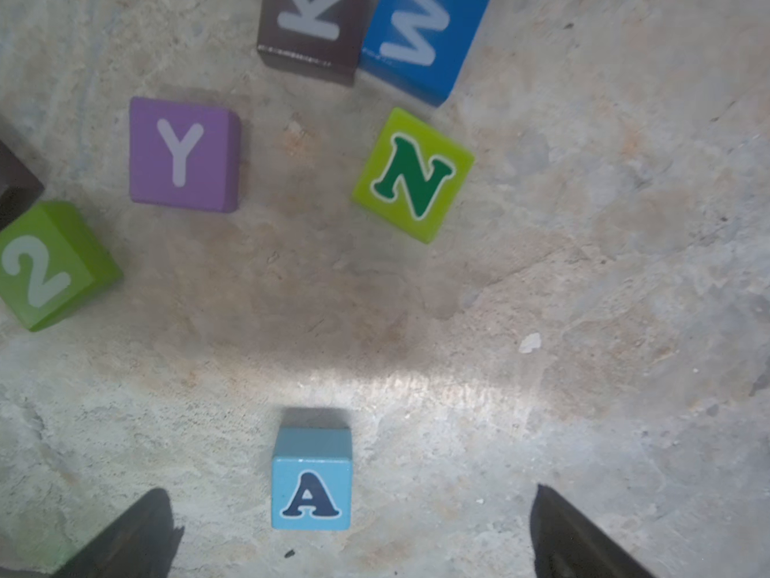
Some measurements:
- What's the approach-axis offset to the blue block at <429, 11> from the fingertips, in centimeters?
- About 6.8 cm
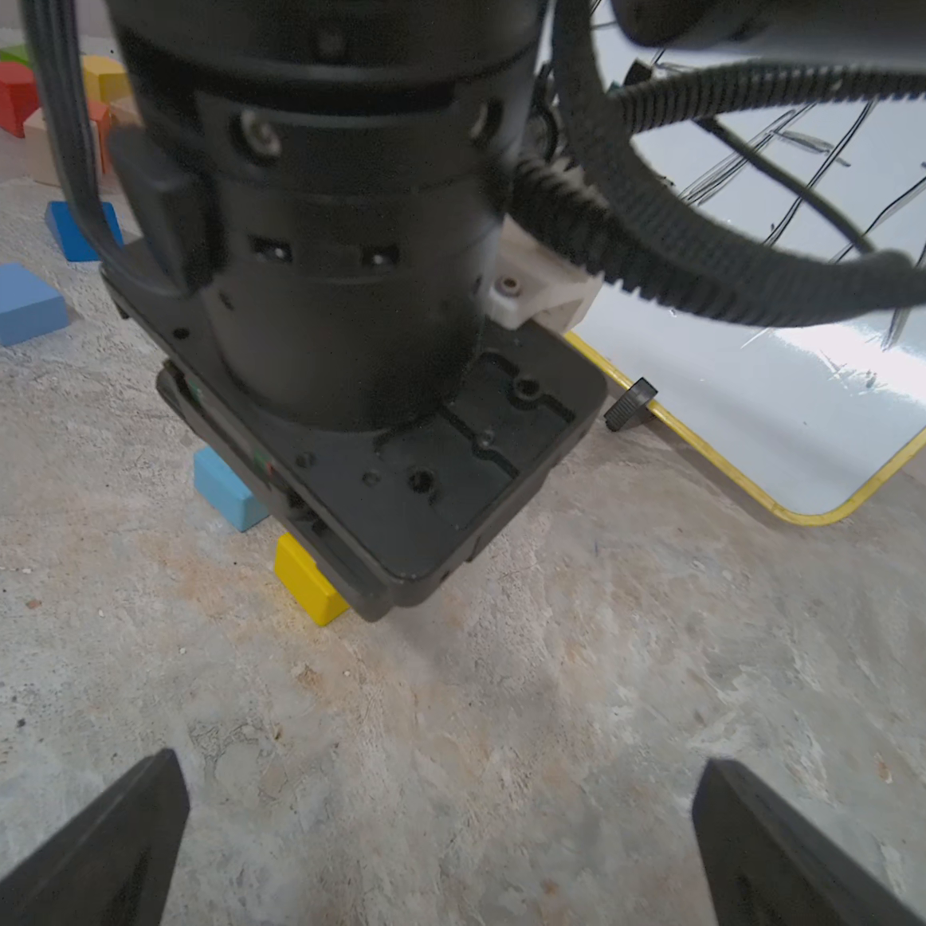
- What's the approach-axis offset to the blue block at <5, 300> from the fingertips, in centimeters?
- About 17.6 cm
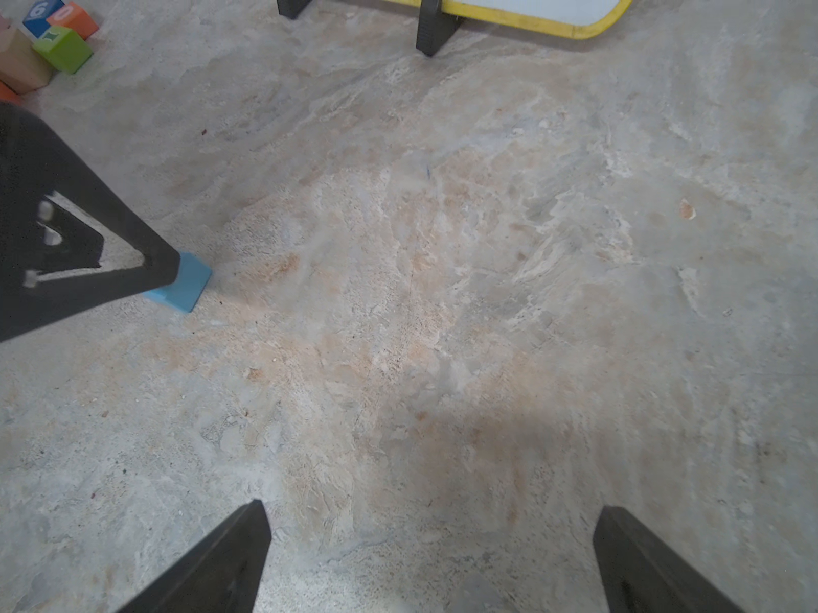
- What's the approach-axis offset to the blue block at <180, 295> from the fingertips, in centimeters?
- About 12.1 cm
